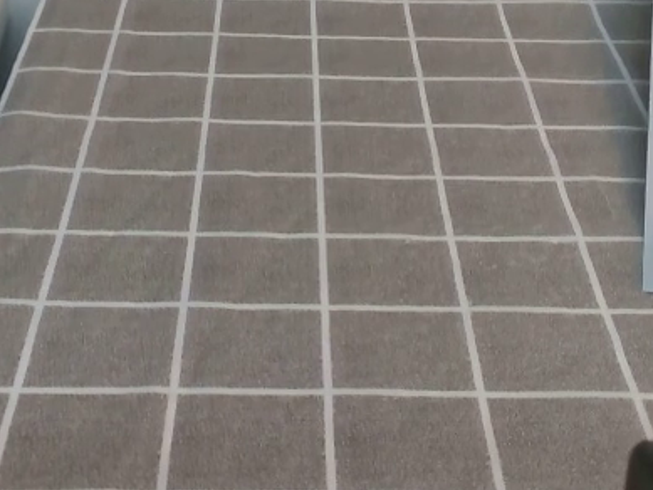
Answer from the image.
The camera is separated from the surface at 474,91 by 50.0 cm.
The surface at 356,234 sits 40.7 cm from the camera.
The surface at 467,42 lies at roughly 53.8 cm from the camera.
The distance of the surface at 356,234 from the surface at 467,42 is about 17.7 cm.
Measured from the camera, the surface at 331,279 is 38.5 cm away.
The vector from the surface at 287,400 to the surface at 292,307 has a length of 4.6 cm.
